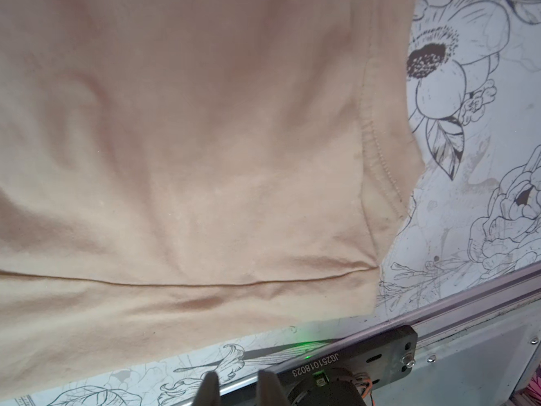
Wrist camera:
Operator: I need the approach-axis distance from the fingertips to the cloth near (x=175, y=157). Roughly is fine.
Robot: ~3 in
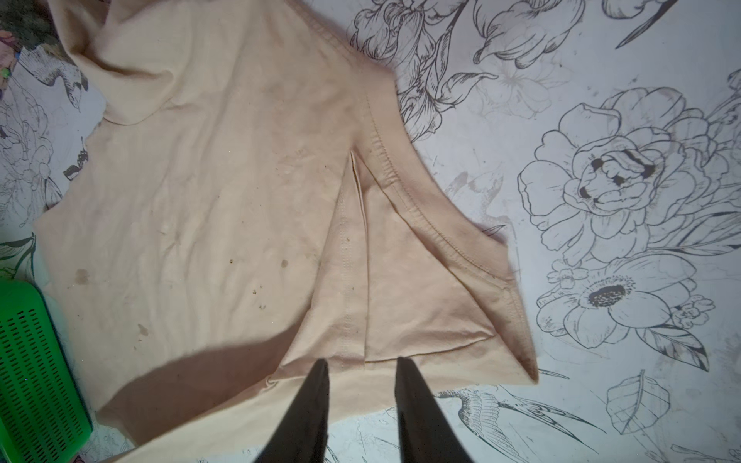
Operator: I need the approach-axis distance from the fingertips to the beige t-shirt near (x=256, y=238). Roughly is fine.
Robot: ~7 in
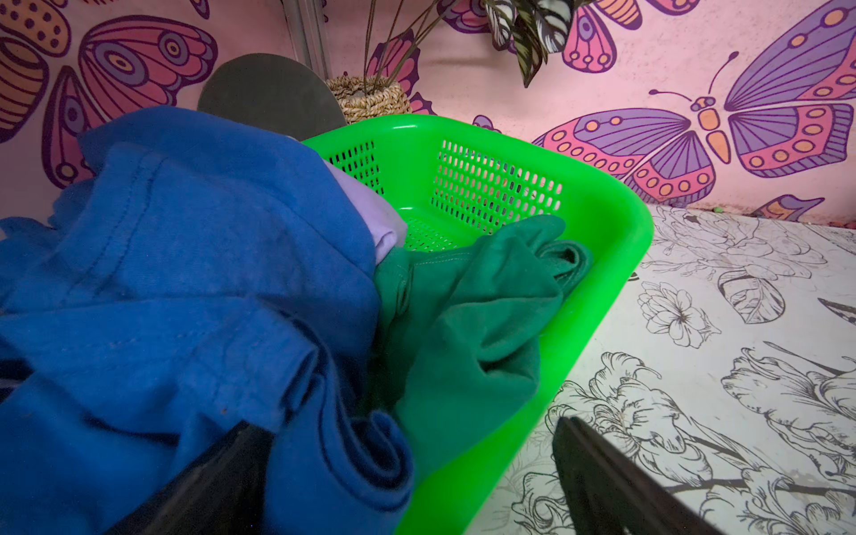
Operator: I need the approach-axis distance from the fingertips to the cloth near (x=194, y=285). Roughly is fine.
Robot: ~1 in
